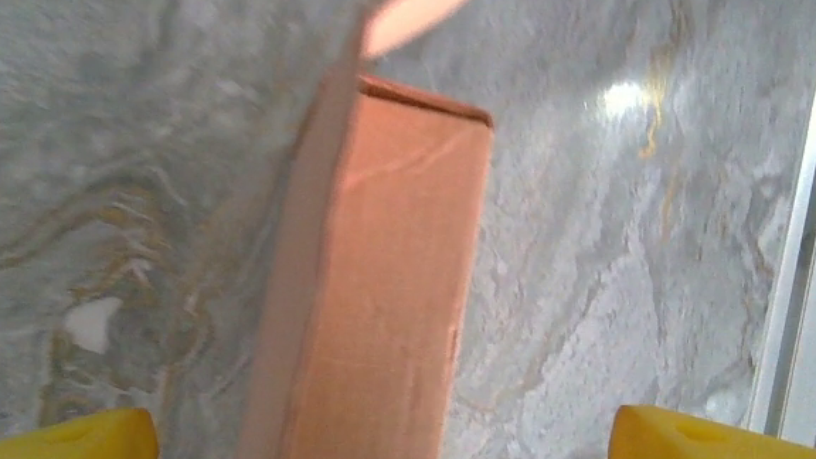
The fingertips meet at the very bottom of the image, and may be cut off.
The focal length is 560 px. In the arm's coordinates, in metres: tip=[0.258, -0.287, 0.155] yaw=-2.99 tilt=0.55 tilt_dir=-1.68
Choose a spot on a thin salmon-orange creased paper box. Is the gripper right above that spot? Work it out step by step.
Thin salmon-orange creased paper box: at (336, 456)
Going straight down, the gripper lands at: (360, 400)
Offset right in the image: about -0.005 m
Offset up in the image: about -0.012 m
Image right, in the arm's axes = (cos(yaw), sin(yaw)) = (cos(-2.99), sin(-2.99)) = (-0.989, -0.151)
Image up, in the arm's axes = (-sin(yaw), cos(yaw)) = (0.151, -0.989)
Move = offset right * image right + offset up * image up = -0.005 * (-0.989, -0.151) + (-0.012) * (0.151, -0.989) = (0.003, 0.013) m
Goal = tip + move = (0.258, -0.287) + (0.003, 0.013) = (0.261, -0.274) m
Distance to move = sqrt(0.003^2 + 0.013^2) = 0.013 m
Lined up (within 0.02 m)? 0.013 < 0.02, so yes
